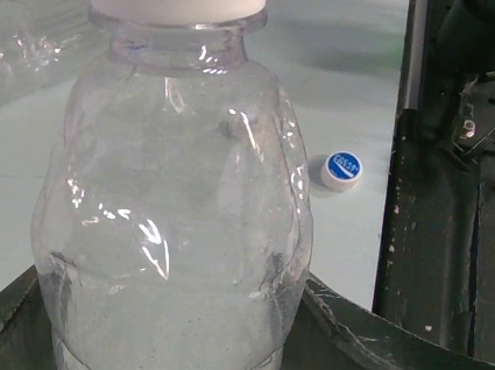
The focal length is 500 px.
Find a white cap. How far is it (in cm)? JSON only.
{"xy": [343, 166], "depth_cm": 39.0}
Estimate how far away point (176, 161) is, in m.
0.089
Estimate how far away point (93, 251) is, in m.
0.091
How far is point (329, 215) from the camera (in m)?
0.389
